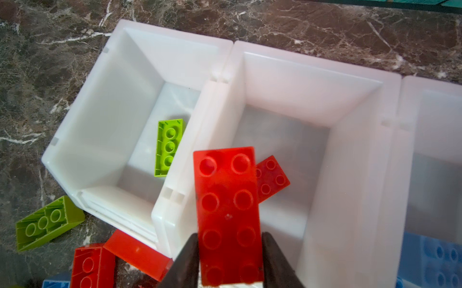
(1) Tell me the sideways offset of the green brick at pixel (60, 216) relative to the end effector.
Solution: left 18.8 centimetres
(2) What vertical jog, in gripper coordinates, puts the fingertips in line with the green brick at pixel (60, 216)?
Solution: down 5.8 centimetres
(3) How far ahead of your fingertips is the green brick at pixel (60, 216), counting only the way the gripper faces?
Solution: 7.1 centimetres
